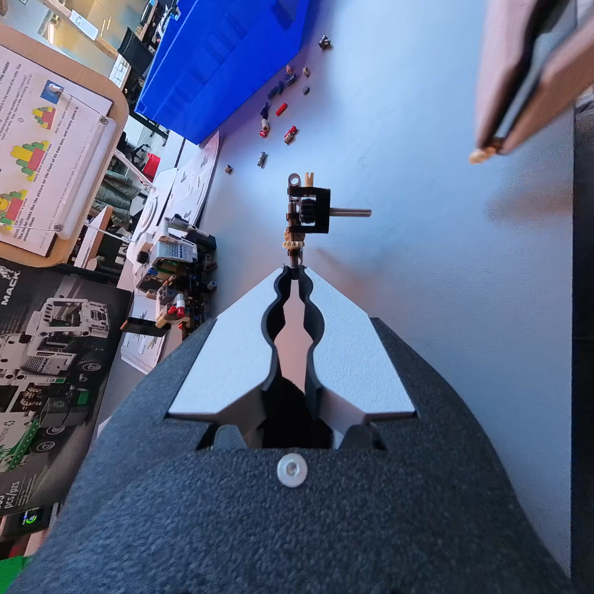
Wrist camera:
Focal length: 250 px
Seen from the camera, which is farther off, the spot at <422, 297> or the spot at <327, 118>? Answer in a sentence.
Answer:
Between the spot at <422, 297> and the spot at <327, 118>, the one lying at greater depth is the spot at <327, 118>.
Seen from the camera, which is farther off, the spot at <518, 417> or the spot at <376, 383>? Answer in a sentence.
Answer:
Between the spot at <518, 417> and the spot at <376, 383>, the one lying at greater depth is the spot at <518, 417>.
Seen from the camera, which is farther off, the spot at <440, 122> or the spot at <280, 193>? Answer in a sentence.
Answer:
Between the spot at <440, 122> and the spot at <280, 193>, the one lying at greater depth is the spot at <280, 193>.
